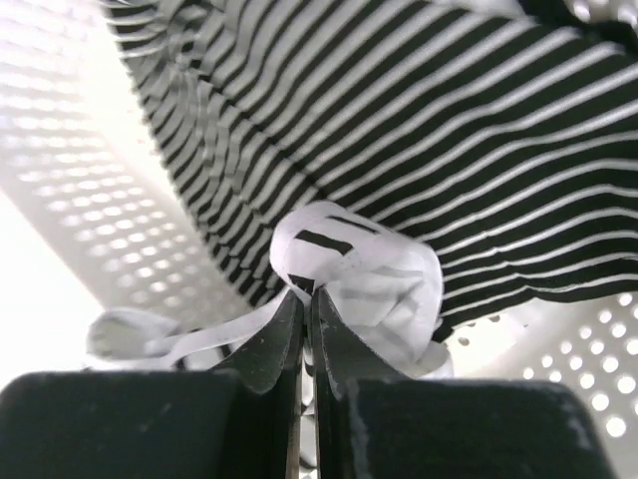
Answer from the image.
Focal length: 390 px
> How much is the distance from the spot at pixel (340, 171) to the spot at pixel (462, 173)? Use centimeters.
Approximately 5.7cm.
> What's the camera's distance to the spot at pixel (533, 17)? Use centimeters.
Roughly 12.3cm.
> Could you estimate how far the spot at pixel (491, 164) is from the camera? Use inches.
Roughly 5.9in from the viewpoint.
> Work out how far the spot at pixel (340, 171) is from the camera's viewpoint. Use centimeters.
19.0cm from the camera.
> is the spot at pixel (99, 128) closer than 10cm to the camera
no
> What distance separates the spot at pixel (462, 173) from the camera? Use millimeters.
Maybe 158mm.
